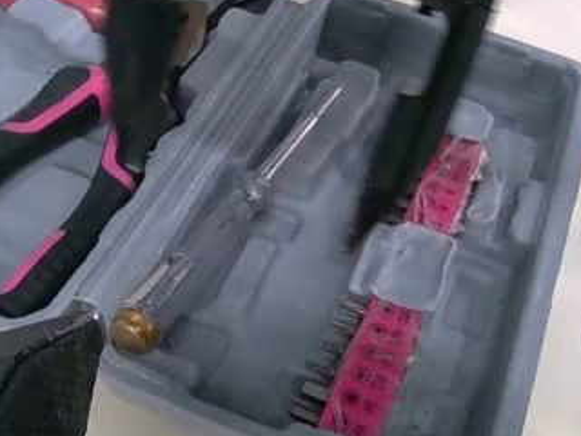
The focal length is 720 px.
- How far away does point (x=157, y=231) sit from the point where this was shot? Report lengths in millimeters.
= 223
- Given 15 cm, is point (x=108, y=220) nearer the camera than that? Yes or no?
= no
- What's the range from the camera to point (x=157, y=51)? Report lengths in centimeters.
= 19.7
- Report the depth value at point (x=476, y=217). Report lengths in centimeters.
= 24.4
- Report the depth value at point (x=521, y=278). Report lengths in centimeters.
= 23.0
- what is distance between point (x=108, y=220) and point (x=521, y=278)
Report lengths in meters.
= 0.133
